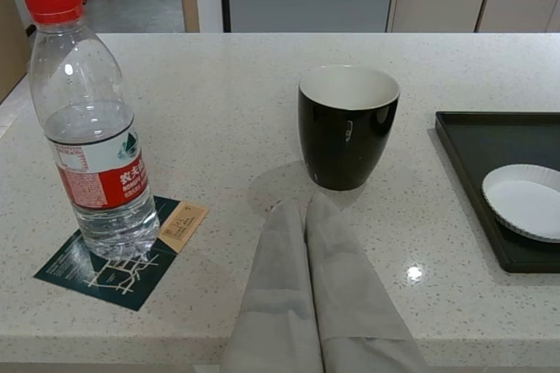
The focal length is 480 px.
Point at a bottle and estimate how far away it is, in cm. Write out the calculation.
Position in the image: (84, 110)
Endpoints: (44, 131), (129, 106)
Apparent size = √((129 - 44)² + (131 - 106)²) = 89 px
True size ≈ 5.8 cm
Distance = focal length × true size / apparent size = 480 × 5.8 / 89 = 31.3 cm
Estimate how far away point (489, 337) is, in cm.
34.7
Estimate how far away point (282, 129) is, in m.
0.557
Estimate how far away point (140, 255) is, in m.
0.401
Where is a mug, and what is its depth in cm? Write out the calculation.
Position in the image: (348, 93)
Endpoints: (345, 189), (350, 65)
Apparent size = √((350 - 345)² + (189 - 65)²) = 124 px
True size ≈ 12.1 cm
Distance = focal length × true size / apparent size = 480 × 12.1 / 124 = 46.8 cm
